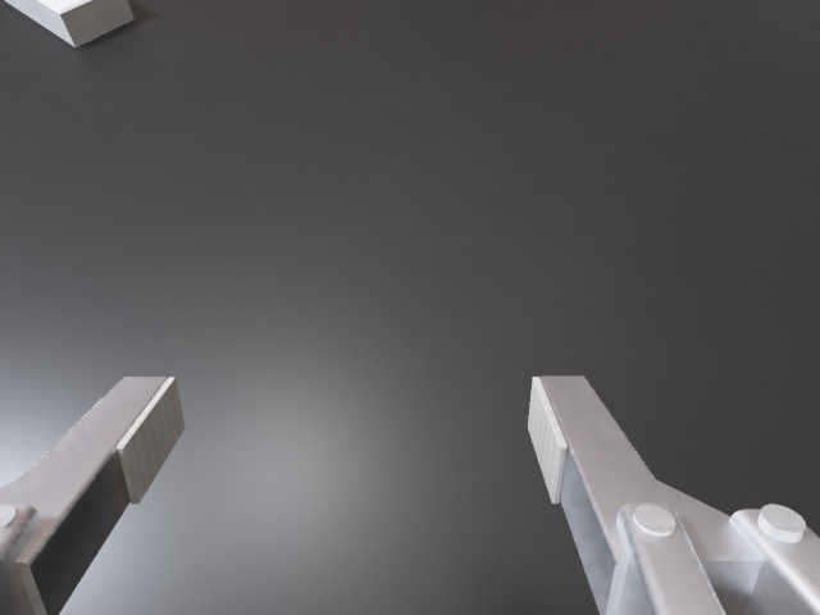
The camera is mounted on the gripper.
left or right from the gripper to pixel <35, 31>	left
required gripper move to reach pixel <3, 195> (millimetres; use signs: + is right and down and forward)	-166, -5, 156
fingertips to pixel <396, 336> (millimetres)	111
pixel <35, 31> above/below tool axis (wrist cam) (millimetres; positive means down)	-73
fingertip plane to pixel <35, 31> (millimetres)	259
